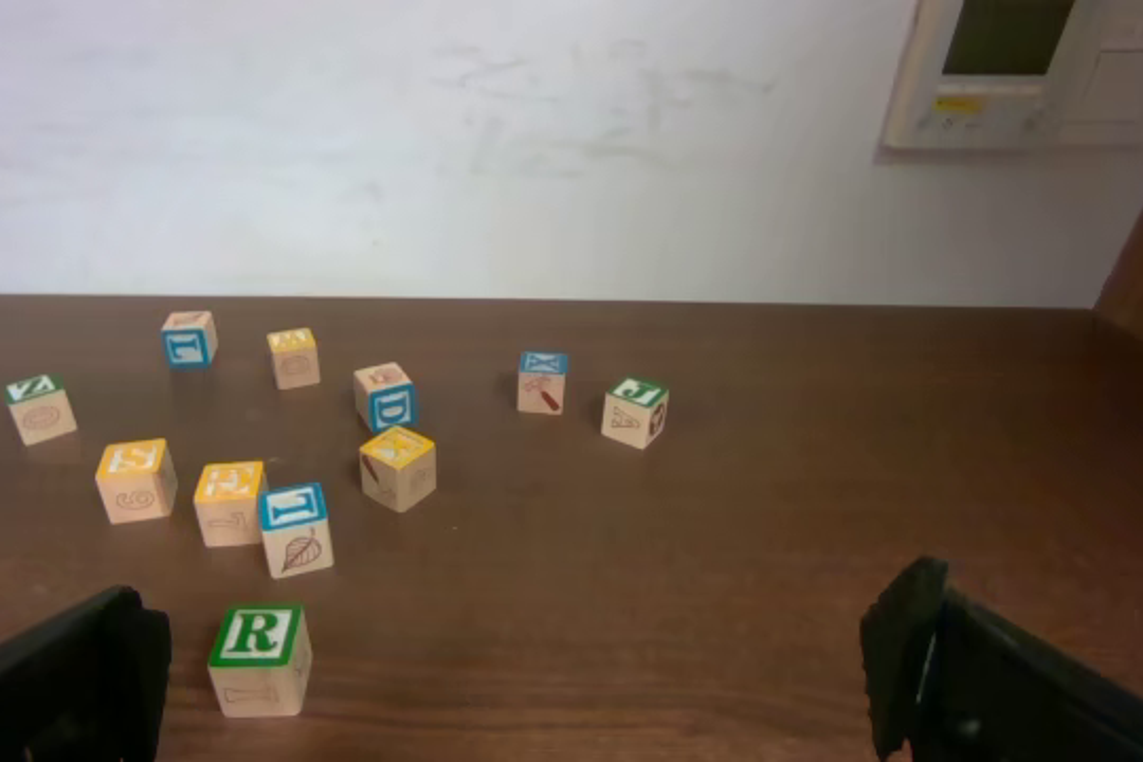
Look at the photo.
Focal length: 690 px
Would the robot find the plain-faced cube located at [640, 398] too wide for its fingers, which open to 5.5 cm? no
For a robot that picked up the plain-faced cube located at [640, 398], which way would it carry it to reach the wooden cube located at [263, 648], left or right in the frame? left
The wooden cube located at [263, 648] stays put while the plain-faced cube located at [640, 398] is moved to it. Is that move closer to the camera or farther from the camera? closer
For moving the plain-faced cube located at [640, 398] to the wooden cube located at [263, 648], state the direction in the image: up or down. down
